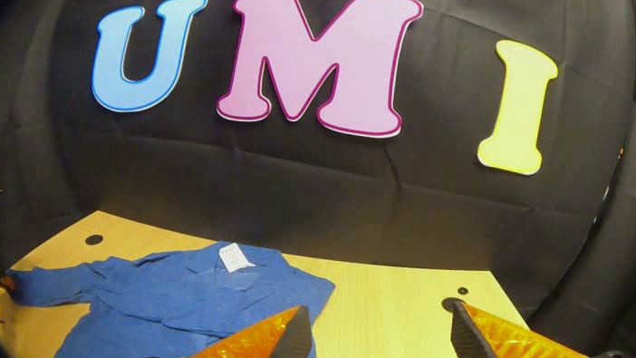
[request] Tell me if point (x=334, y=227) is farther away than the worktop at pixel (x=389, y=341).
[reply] Yes.
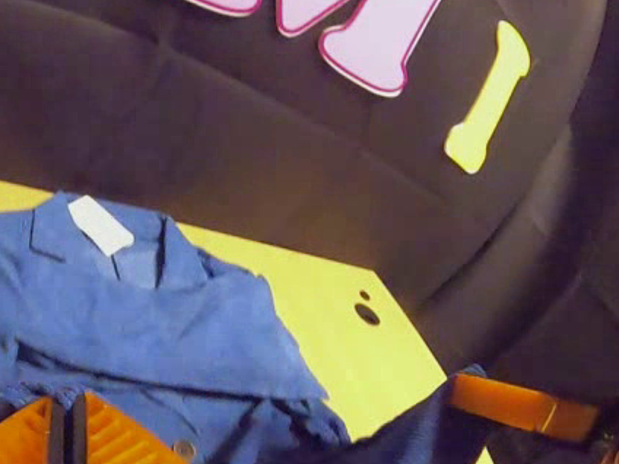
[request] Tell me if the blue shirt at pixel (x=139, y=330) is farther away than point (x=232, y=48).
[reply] No.
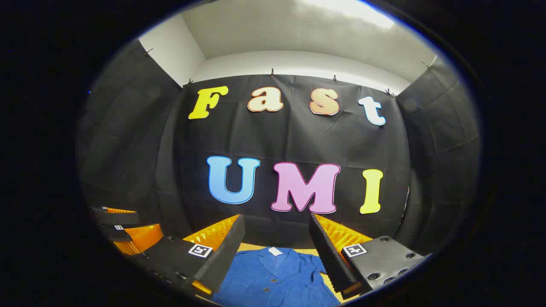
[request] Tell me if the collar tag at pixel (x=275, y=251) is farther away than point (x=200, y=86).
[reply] No.
